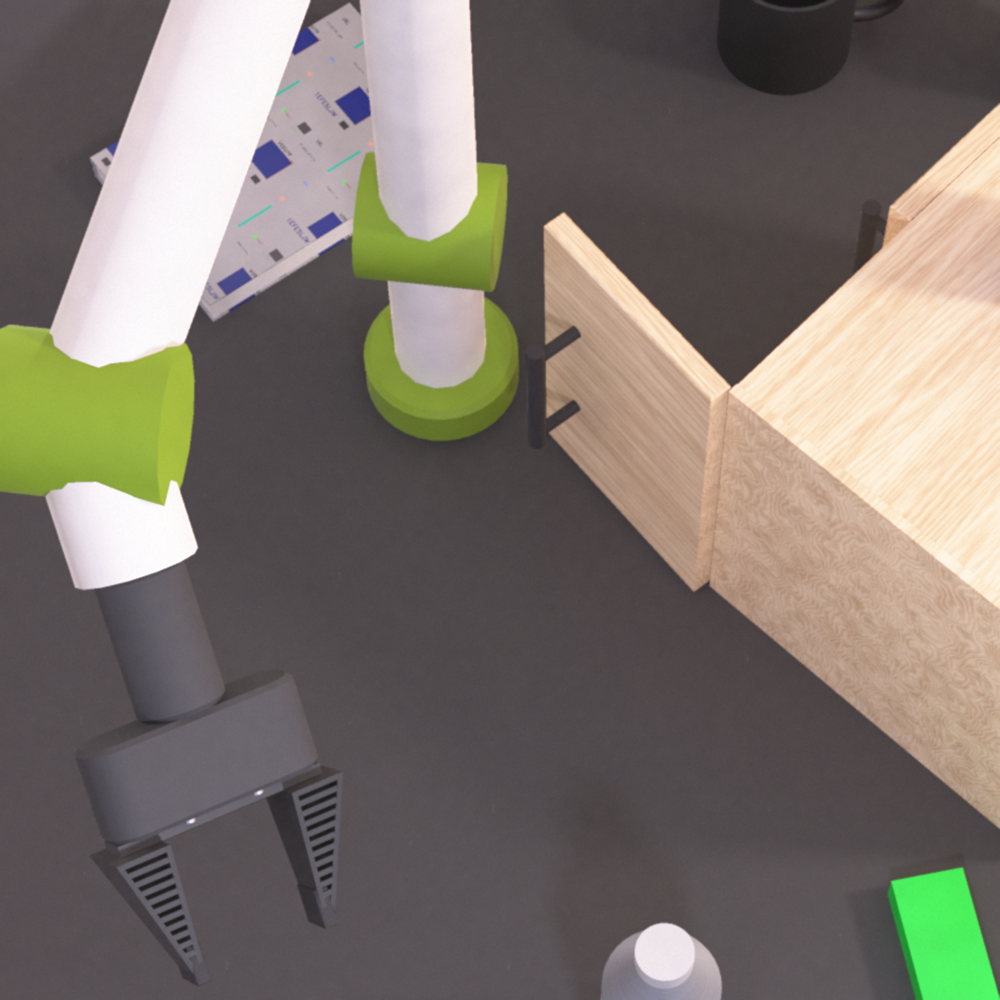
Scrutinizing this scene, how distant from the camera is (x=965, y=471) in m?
1.50

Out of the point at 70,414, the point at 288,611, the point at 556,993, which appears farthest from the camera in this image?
the point at 288,611

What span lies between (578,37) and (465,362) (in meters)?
0.30

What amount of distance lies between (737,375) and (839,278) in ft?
0.32

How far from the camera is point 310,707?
170.5 cm

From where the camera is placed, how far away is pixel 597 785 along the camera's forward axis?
1.68m

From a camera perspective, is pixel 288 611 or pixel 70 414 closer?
pixel 70 414

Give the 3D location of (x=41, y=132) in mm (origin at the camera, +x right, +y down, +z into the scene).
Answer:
(-303, -243, 1899)

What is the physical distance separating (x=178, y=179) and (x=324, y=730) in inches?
21.63

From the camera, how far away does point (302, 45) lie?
1901mm

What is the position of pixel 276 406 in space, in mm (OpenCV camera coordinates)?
(-140, -59, 1800)

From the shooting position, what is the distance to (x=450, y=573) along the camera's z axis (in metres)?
1.74

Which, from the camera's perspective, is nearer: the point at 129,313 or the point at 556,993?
the point at 129,313

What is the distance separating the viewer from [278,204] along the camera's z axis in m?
1.84

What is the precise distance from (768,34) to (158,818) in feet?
2.62

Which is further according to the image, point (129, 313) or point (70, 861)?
point (70, 861)

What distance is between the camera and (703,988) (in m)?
1.47

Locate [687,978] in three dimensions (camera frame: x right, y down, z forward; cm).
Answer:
(9.5, 24.3, 145.9)

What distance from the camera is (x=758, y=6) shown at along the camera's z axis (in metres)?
1.82

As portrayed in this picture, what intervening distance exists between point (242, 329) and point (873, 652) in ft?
1.54

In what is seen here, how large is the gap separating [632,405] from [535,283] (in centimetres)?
23.2

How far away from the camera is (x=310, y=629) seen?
1729mm

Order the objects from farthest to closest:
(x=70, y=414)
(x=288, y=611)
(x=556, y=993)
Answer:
(x=288, y=611), (x=556, y=993), (x=70, y=414)
